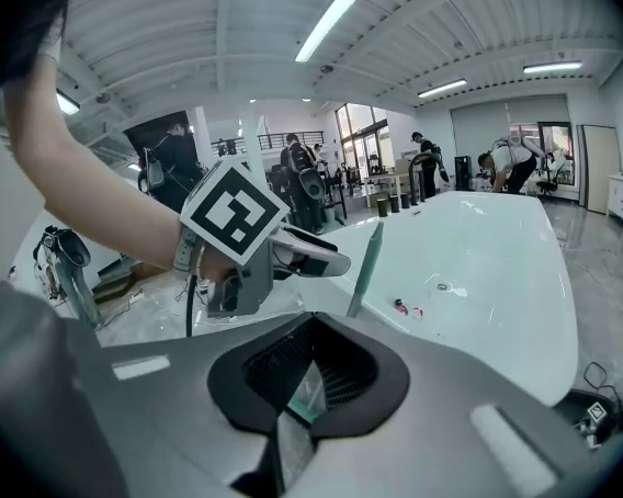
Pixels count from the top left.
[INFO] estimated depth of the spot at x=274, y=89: 222.3 cm
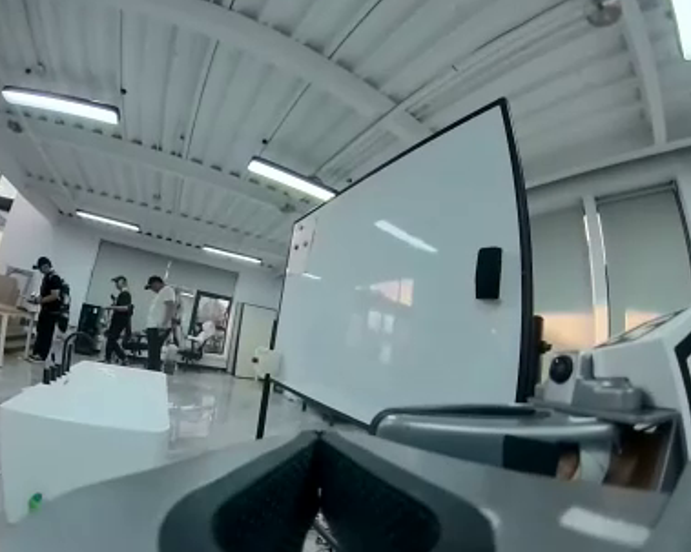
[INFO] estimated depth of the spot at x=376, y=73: 172.2 cm
